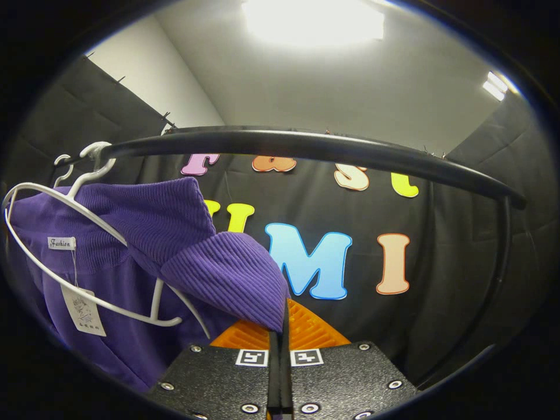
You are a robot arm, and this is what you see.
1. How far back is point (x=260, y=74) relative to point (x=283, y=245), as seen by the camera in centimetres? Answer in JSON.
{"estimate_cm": 93.3}
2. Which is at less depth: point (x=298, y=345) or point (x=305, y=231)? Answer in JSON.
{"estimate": "point (x=298, y=345)"}
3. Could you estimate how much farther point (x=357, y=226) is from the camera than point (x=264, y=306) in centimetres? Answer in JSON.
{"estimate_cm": 63.7}
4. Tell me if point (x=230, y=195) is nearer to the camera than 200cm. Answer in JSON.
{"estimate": true}
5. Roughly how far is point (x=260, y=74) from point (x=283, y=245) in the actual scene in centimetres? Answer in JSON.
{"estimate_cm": 219.7}
